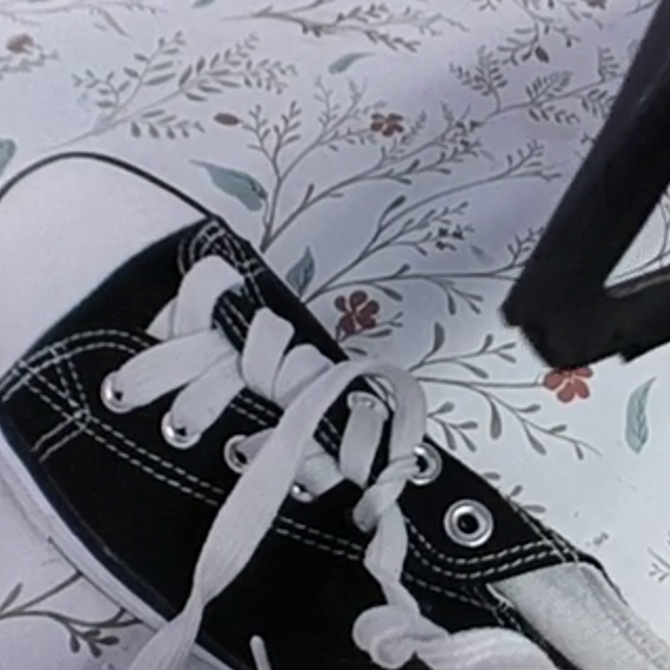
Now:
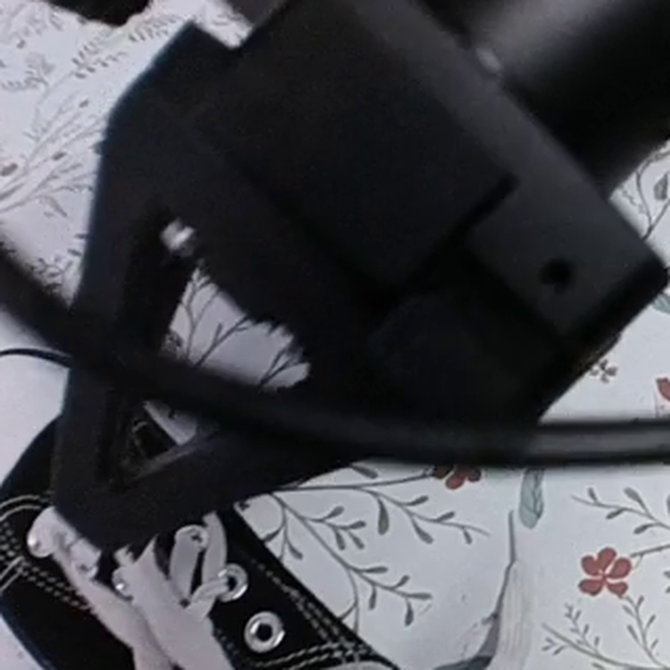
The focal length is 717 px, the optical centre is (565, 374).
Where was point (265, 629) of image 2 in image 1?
[468, 519]
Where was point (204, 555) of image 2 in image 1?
[391, 427]
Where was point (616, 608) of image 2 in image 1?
out of view
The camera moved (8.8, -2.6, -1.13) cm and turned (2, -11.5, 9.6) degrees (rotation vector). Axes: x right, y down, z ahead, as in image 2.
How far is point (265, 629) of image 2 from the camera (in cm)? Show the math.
In image 1: (468, 519)
Lens distortion: too large to triangulate
Depth ≈ 15.7 cm
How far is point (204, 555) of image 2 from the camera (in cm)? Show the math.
In image 1: (391, 427)
Lens distortion: too large to triangulate
Depth ≈ 16.2 cm
